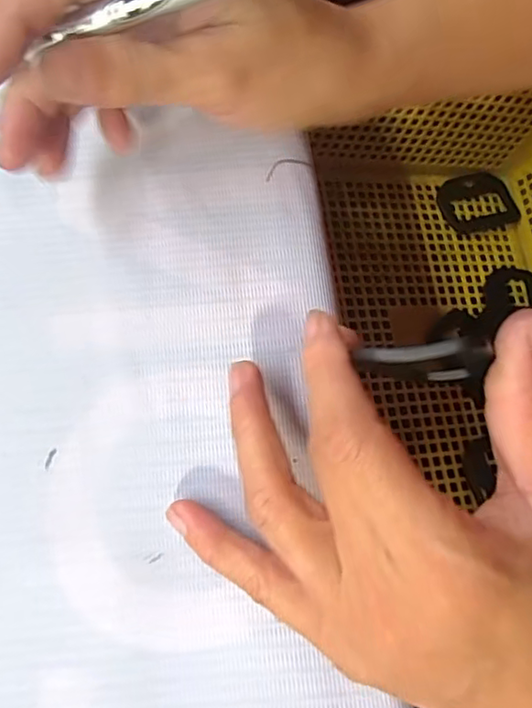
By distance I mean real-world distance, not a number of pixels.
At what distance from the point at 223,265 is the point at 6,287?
0.271 ft

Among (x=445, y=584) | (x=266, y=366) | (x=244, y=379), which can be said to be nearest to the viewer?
(x=445, y=584)

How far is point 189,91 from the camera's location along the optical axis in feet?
0.569

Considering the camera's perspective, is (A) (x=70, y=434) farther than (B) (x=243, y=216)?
No

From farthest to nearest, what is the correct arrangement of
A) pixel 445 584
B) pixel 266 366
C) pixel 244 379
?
pixel 266 366 → pixel 244 379 → pixel 445 584

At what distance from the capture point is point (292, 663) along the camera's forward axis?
0.634 feet

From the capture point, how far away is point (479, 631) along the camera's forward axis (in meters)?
0.149

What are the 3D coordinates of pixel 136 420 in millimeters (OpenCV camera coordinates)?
(-46, 21, 209)

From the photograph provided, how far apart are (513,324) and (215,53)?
11.8 cm

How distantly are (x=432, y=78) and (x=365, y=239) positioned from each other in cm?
16.5

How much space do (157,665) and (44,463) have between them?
0.237ft

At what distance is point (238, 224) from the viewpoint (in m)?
0.228

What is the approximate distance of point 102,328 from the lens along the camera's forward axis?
0.709 ft

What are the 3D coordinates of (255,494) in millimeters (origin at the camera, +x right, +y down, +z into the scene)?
(-3, 38, 172)

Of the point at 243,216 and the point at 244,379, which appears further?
the point at 243,216

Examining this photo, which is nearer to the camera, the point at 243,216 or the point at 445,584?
the point at 445,584

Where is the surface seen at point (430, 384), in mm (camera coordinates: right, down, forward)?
(101, 15, 374)

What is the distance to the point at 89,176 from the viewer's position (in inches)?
9.04

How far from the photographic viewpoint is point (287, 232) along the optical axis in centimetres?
22.8

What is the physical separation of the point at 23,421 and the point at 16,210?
83 mm

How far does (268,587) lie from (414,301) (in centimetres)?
24.8

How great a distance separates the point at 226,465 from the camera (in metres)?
0.207

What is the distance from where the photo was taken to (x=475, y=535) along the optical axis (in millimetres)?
151
